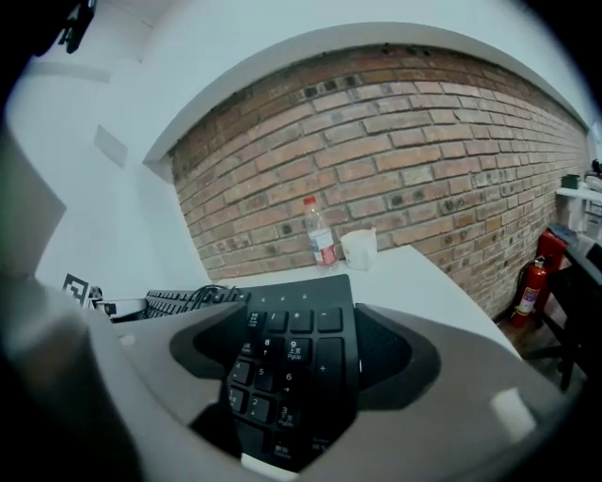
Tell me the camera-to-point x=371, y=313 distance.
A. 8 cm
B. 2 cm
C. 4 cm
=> A. 8 cm
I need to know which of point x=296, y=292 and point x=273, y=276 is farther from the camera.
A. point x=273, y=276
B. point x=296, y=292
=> A. point x=273, y=276
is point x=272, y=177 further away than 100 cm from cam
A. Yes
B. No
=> B. No
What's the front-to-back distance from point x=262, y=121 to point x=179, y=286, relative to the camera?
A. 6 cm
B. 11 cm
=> B. 11 cm
